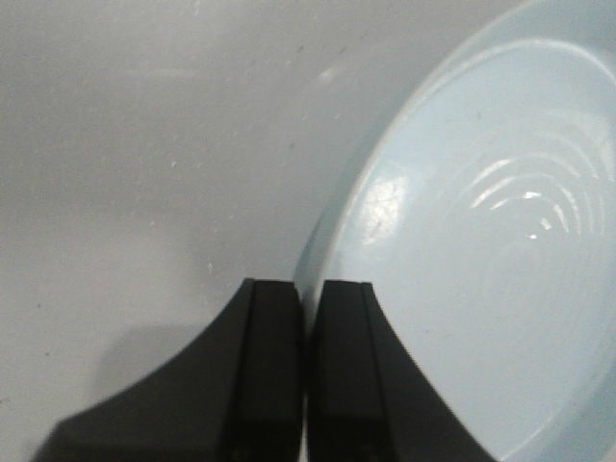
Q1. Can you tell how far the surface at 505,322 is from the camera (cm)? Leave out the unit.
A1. 17.2

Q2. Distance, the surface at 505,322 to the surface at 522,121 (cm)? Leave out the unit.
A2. 7.2

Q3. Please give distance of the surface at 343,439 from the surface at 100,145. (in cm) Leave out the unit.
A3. 11.5

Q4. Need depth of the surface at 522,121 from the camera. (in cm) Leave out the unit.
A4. 14.9

